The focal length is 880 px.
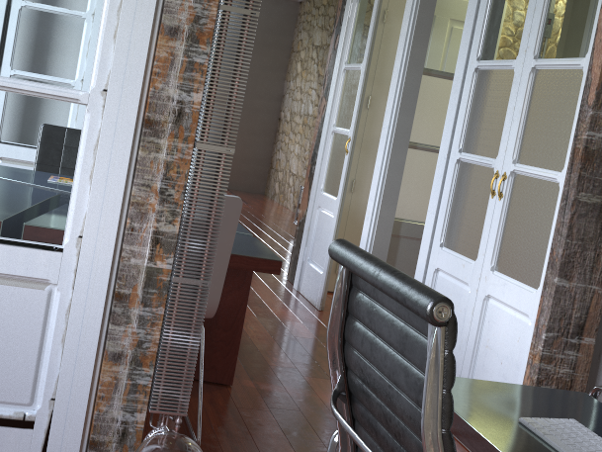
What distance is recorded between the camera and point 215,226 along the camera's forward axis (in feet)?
8.36

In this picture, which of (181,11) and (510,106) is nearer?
(181,11)

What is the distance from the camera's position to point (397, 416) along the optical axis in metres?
1.39

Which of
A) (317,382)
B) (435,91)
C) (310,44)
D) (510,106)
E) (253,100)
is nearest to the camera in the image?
(510,106)

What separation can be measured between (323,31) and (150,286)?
8.76 metres

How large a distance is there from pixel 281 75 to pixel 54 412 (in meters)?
10.2

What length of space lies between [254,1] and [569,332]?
1411 mm

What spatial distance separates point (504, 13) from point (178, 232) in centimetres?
211

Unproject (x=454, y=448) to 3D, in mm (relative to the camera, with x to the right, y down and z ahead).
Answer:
(201, 293, 1205)

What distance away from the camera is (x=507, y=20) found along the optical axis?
3.90 metres

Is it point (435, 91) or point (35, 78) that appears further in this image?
point (435, 91)

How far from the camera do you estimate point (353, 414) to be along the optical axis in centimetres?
163

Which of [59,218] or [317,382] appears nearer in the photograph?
[59,218]

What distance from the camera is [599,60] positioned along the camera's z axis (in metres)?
2.71

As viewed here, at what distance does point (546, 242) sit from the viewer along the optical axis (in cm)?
339

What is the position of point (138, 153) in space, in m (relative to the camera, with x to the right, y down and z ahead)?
(-0.47, -0.21, 2.48)

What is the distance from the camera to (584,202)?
276cm

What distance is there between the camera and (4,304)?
2471mm

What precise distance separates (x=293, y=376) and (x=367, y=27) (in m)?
2.50

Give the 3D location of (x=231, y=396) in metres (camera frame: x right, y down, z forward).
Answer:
(-0.30, 0.72, 3.77)

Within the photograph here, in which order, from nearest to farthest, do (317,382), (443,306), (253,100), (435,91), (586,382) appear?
(443,306)
(586,382)
(317,382)
(435,91)
(253,100)

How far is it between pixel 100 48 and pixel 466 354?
2164 mm

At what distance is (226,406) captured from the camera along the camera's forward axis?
3.62 meters
